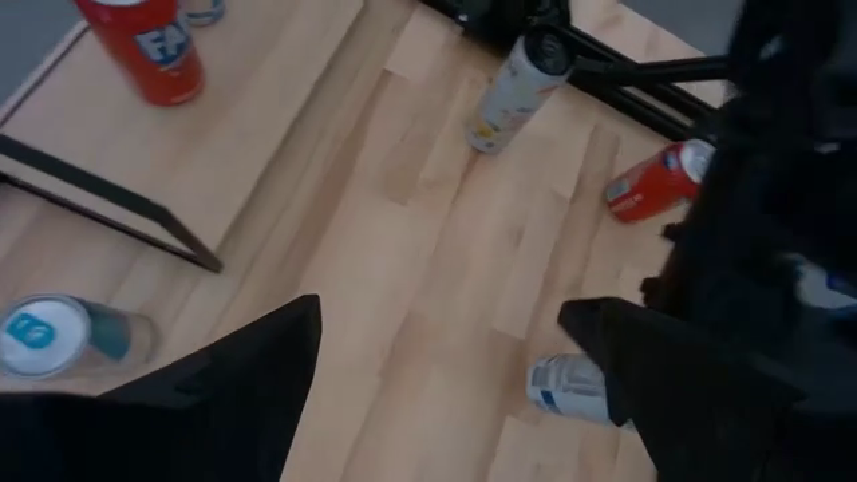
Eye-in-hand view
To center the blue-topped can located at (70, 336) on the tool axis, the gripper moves 23 cm to the left and 9 cm down.
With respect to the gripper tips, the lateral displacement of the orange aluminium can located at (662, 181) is 24 cm to the right.
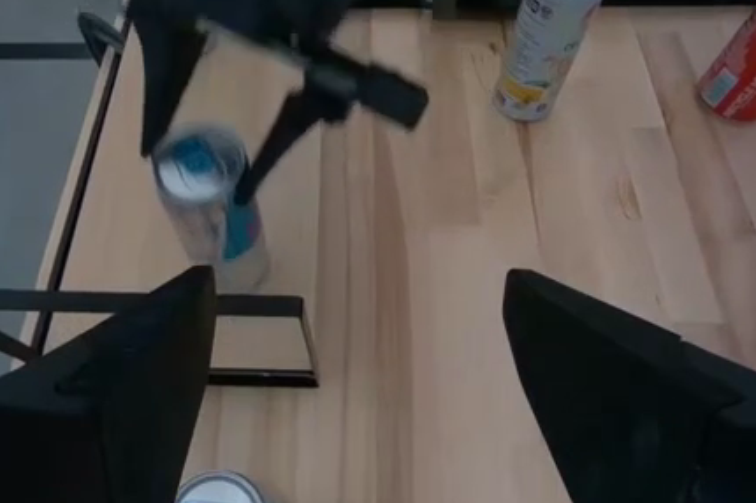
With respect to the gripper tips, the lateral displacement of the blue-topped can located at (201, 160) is 8 cm to the left.
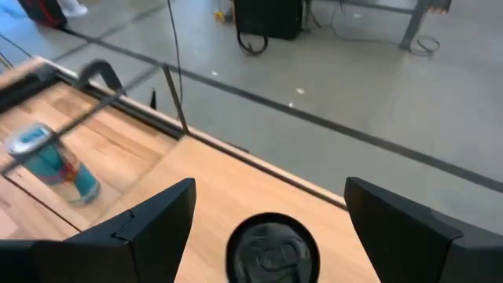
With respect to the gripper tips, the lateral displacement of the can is 27 cm to the left.
